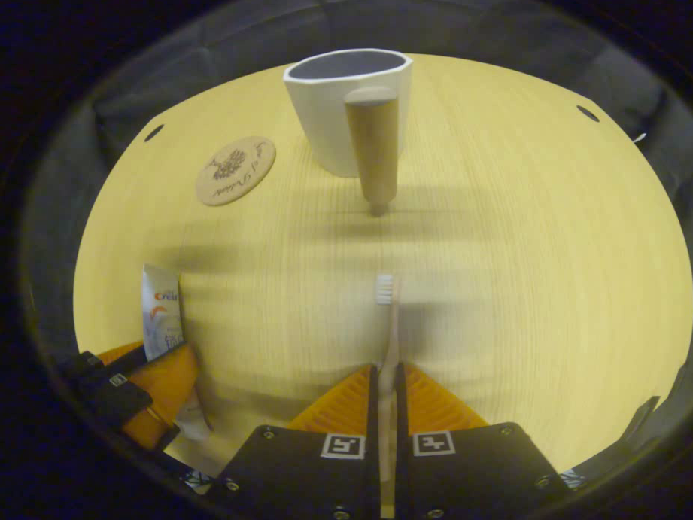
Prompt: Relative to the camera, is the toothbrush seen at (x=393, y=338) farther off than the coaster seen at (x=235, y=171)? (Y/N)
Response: N

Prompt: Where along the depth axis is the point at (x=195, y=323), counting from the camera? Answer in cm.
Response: About 17.9 centimeters from the camera.

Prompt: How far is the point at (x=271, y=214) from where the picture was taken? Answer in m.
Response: Close to 0.197 meters.

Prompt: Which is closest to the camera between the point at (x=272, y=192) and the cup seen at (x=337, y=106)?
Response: Should be the cup seen at (x=337, y=106).

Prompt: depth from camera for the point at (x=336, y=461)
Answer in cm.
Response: The depth is 5.3 centimeters.

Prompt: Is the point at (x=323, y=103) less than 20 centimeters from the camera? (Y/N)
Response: Y

